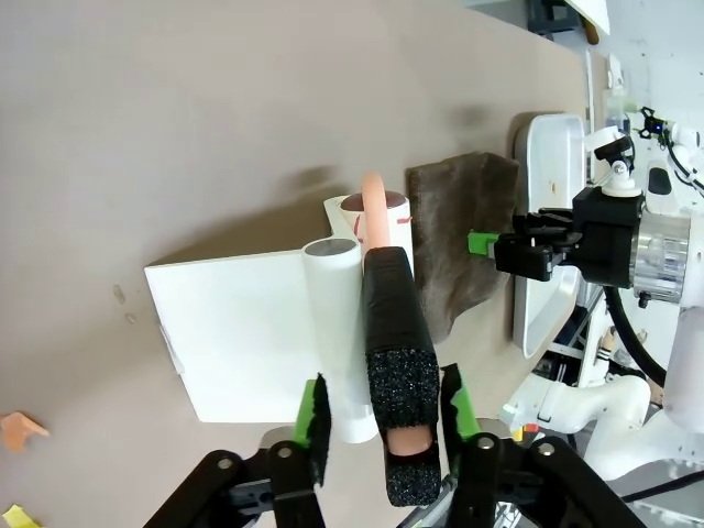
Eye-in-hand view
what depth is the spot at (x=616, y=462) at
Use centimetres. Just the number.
61.9
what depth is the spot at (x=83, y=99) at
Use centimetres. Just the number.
14.5
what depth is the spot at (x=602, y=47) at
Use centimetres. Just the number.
246.4
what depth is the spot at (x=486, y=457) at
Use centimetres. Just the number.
9.0
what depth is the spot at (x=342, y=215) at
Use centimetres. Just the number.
24.3
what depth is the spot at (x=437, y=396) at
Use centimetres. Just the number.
11.7
